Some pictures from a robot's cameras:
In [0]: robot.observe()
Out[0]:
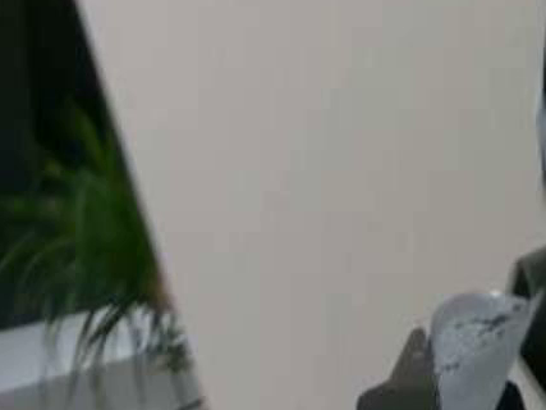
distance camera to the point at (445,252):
23.0cm
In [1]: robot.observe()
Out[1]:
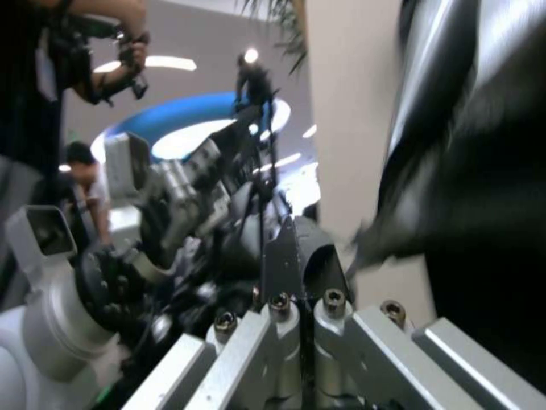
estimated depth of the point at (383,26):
52.6cm
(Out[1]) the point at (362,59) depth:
60.0cm
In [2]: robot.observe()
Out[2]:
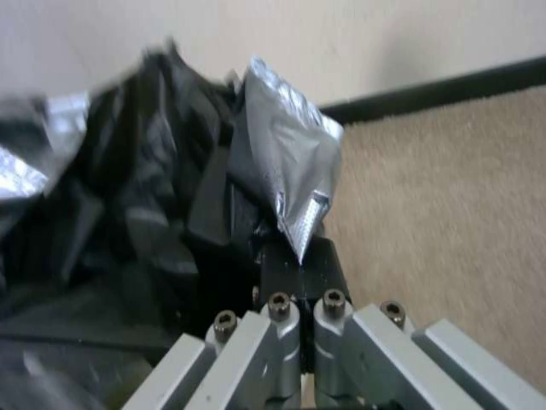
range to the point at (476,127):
56.7cm
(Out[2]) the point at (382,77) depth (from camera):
60.0cm
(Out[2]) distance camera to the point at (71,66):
55.0cm
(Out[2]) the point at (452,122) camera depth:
58.5cm
